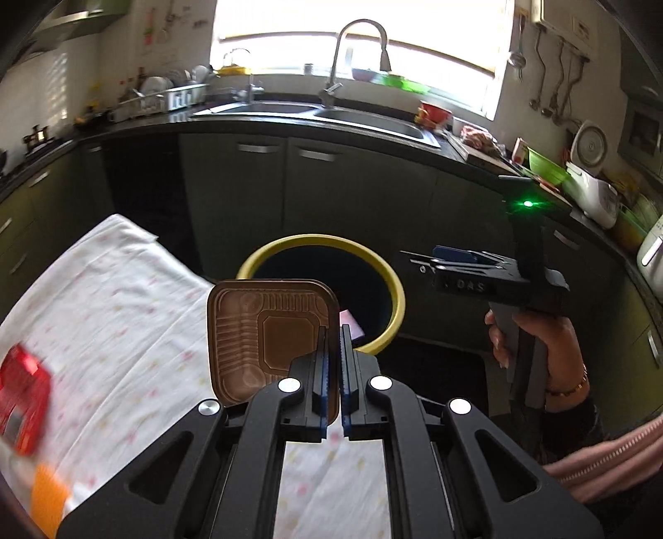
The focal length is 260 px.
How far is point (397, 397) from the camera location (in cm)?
6.8

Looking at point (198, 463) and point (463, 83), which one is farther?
point (463, 83)

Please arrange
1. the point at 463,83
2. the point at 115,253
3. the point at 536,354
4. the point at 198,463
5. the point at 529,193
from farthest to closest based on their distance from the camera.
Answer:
the point at 463,83, the point at 115,253, the point at 536,354, the point at 529,193, the point at 198,463

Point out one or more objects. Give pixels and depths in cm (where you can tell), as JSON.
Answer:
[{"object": "red can", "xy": [23, 400]}, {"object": "brown plastic tray", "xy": [265, 336]}, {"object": "yellow-rimmed bin", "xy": [319, 245], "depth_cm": 43.0}]

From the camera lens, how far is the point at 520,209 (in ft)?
0.483

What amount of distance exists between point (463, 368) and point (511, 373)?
3.095 feet

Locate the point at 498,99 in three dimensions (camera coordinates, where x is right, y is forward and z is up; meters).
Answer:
(0.754, 0.746, 0.777)

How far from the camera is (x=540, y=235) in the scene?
14.0 cm

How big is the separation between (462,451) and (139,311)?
0.294 meters

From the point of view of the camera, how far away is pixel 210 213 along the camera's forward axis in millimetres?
835

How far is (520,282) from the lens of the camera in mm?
154

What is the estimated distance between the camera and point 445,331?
972 mm

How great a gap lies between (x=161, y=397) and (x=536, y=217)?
33.0 centimetres

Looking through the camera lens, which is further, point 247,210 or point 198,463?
point 247,210

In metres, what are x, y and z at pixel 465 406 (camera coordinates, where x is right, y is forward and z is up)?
(0.041, 0.061, -0.040)

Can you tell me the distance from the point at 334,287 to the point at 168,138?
2.511ft

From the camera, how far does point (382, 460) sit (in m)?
0.156

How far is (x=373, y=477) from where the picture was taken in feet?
0.477
